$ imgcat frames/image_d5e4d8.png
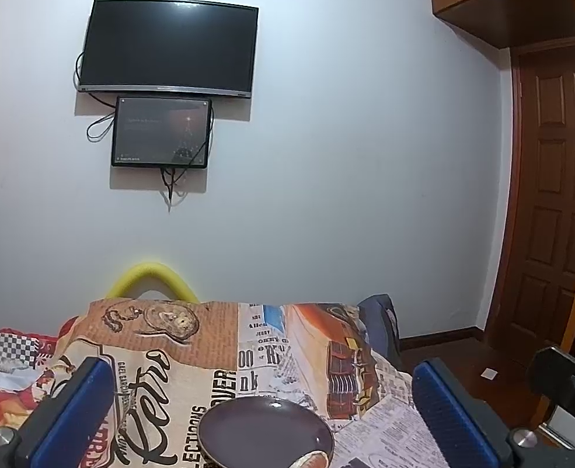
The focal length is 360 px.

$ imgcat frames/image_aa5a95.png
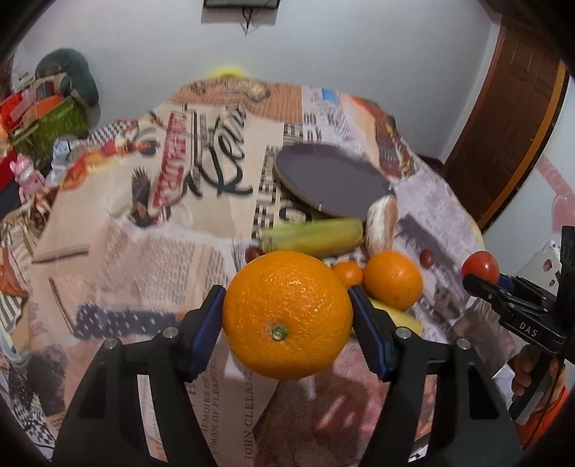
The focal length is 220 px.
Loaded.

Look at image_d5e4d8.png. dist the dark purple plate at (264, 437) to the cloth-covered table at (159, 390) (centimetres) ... 19
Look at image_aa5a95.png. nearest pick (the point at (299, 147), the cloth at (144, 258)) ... cloth at (144, 258)
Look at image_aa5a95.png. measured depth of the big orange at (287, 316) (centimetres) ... 8
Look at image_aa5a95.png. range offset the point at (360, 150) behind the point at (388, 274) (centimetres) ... 25
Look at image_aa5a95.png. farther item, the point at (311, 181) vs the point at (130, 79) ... point at (130, 79)
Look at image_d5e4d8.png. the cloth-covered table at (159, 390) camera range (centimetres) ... 52
